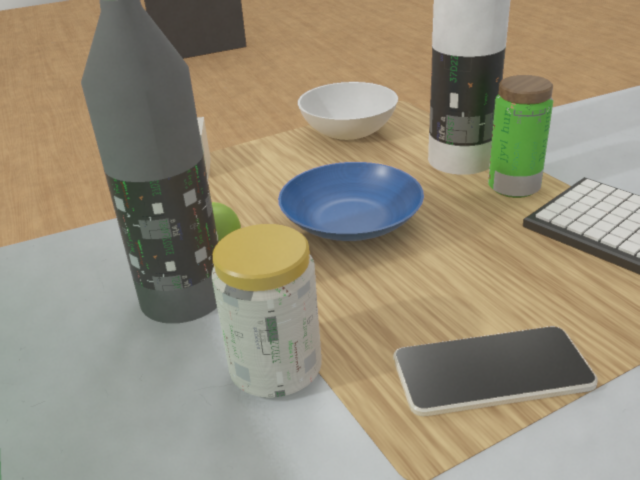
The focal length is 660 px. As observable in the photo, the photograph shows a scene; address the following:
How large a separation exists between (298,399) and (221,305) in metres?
0.107

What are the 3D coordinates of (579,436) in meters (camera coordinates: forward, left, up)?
(0.498, -0.196, -0.149)

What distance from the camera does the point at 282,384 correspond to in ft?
1.748

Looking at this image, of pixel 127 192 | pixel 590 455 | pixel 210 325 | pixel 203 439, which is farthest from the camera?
pixel 210 325

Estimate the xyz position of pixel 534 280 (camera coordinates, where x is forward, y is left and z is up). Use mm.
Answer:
(659, -214, -41)

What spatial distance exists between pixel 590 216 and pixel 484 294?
0.176 metres

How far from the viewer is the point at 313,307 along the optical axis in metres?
0.522

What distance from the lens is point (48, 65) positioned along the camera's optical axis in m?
3.368

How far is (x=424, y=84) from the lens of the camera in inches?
111.56

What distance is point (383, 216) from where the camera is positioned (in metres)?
0.770

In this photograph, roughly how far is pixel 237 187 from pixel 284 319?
0.392m

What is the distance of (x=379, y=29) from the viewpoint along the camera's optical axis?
3.569 m

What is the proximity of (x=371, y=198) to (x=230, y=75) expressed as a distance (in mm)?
2431

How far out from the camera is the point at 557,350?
56.3cm

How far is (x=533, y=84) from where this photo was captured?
73.9cm

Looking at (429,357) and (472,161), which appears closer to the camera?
(429,357)

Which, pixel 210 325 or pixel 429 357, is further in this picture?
pixel 210 325
